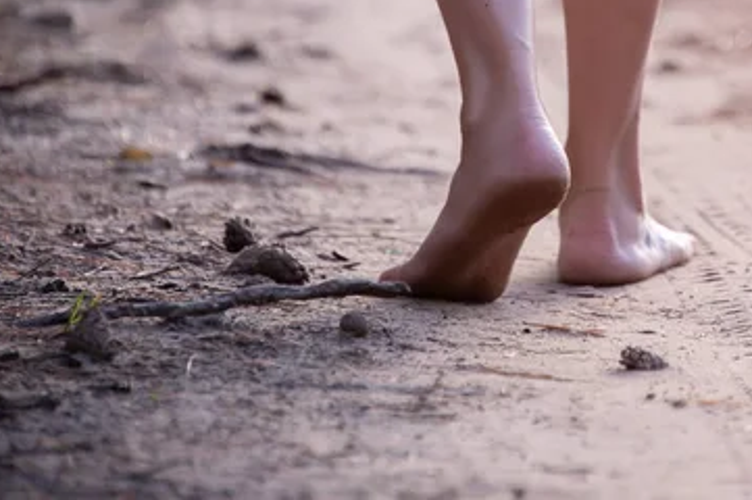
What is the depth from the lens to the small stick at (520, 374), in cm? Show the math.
Edge pixels: (455, 366), (572, 381)
True span parallel to the image plane ≈ 7.3 cm
Apparent span = √((572 − 455)² + (381 − 366)²) = 118 px
Focal length ≈ 4340 px
Distance from the camera = focal length × true span ÷ apparent span = 4340 × 7.3 ÷ 118 = 268.5 cm
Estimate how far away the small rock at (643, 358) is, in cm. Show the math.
Edge pixels: (618, 362), (667, 362)
True span parallel to the image plane ≈ 3.0 cm
Apparent span = 667 − 618 = 49 px
Distance from the camera = focal length × true span ÷ apparent span = 4340 × 3.0 ÷ 49 = 265.7 cm
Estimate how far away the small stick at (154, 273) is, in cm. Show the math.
Edge pixels: (132, 279), (178, 266)
True span parallel to the image plane ≈ 3.1 cm
Apparent span = √((178 − 132)² + (279 − 266)²) = 48 px
Distance from the camera = focal length × true span ÷ apparent span = 4340 × 3.1 ÷ 48 = 280.3 cm
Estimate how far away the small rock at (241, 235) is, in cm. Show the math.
Edge pixels: (237, 216), (237, 253)
True span parallel to the image plane ≈ 2.4 cm
Apparent span = 253 − 216 = 37 px
Distance from the camera = focal length × true span ÷ apparent span = 4340 × 2.4 ÷ 37 = 281.5 cm
